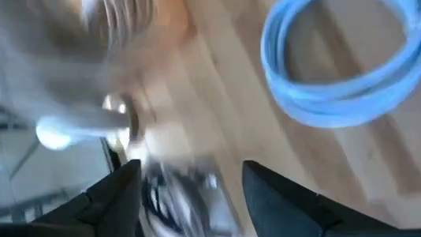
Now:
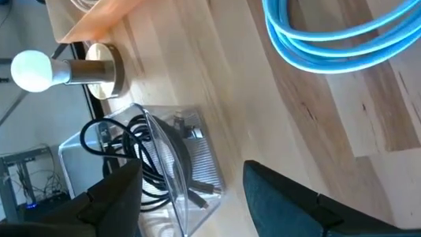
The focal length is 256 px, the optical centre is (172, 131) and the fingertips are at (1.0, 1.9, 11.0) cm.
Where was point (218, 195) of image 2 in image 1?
out of view
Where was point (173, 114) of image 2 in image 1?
[187, 162]
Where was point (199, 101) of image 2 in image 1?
[212, 149]
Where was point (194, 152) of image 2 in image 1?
[209, 200]
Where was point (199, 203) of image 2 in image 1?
out of view
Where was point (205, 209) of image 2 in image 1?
out of view
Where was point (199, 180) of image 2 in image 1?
[216, 228]
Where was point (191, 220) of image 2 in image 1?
out of view
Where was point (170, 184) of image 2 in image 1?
[187, 232]
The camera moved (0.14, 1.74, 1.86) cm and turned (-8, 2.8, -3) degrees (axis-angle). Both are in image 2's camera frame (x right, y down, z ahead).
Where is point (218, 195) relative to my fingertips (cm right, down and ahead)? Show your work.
Match in image 1: out of view, so can't triangulate
Depth by eye: about 32.2 cm
Right of the camera = (x - centre x) * depth / focal length = (218 - 172) * 32.2 / 256 = 5.8 cm
Down from the camera = (y - centre y) * depth / focal length = (195 - 131) * 32.2 / 256 = 8.1 cm
Offset = (right, down, depth) - fingertips = (5.8, 8.1, 32.2) - (1.0, 1.9, 11.0) = (4.8, 6.2, 21.2) cm
Would the fingertips close on that exact spot? no
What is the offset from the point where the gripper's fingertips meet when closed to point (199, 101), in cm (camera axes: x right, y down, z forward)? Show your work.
Match in image 1: (212, 149)
Lens distortion: small
Corrected for the turn = (212, 149) rotated by (8, -2.8, 3) degrees = (199, 115)
Shift in y = 115 - 101 = 14 px
Pixels from centre = 115 - 131 = -16 px
Depth = (focal length * move down - pixels from centre * move ahead) / shift = (256 * 1.74 - (-16) * 1.86) / 14 = (445.44 - (-29.76)) / 14 = 475.2 / 14 = 33.9 cm
Right of the camera = (x - centre x) * depth / focal length = (199 - 172) * 33.9 / 256 = 3.6 cm
Down from the camera = (y - centre y) * depth / focal length = (101 - 131) * 33.9 / 256 = -4.0 cm
Offset = (right, down, depth) - fingertips = (3.6, -4.0, 33.9) - (1.0, 1.9, 11.0) = (2.6, -5.9, 22.9) cm
Would the fingertips close on that exact spot? no
